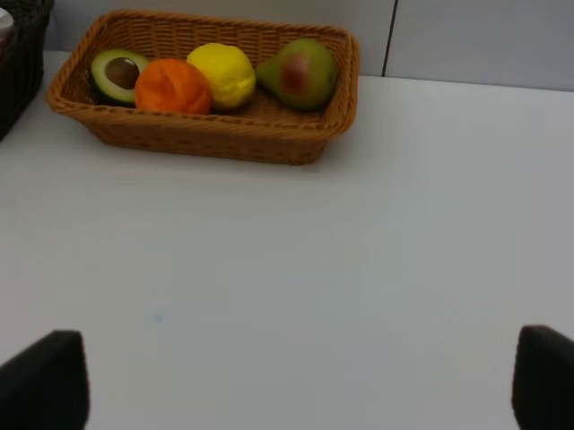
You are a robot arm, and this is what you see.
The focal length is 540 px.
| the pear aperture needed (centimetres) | 7.1 |
